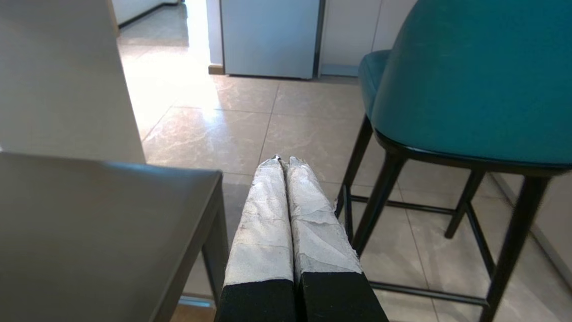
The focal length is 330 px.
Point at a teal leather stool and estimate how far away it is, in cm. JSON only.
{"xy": [469, 87], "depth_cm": 48.2}
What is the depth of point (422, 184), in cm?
139.6
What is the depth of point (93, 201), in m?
0.430
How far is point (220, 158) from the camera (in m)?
1.546
